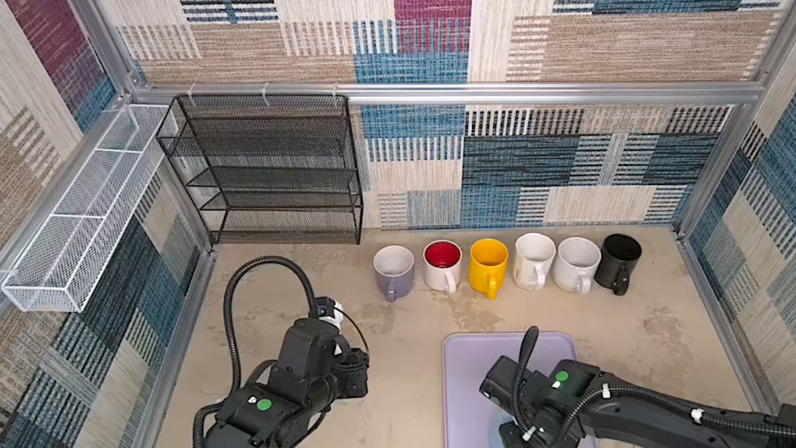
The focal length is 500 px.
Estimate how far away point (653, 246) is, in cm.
120.4
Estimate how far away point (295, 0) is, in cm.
84.4
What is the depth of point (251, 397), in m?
0.558
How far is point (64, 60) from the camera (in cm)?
80.3
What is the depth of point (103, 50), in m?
0.873
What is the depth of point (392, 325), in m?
1.067
